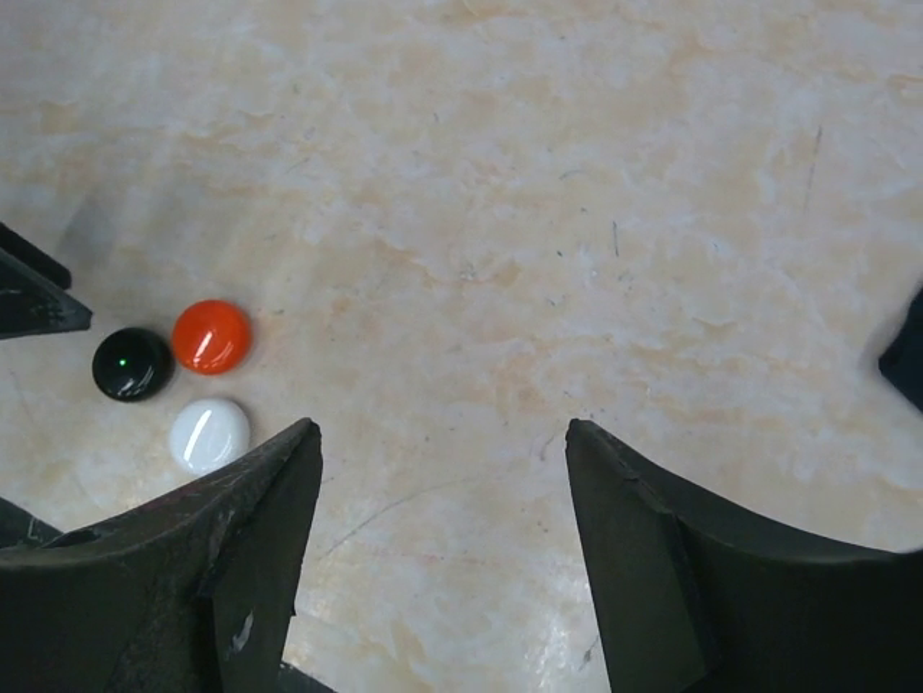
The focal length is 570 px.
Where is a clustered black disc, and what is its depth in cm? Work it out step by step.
Position in the image: (134, 363)
Opposite edges: (116, 332), (148, 397)
Size in pixels = sqrt((148 - 116)^2 + (397 - 332)^2) = 72 px
True size: about 4.7 cm
Depth = focal length * true size / size in pixels = 570 * 4.7 / 72 = 37.2 cm
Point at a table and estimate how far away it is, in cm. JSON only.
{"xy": [606, 173], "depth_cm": 38.7}
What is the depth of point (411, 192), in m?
0.390
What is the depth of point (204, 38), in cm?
42.0
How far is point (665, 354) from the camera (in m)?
0.362
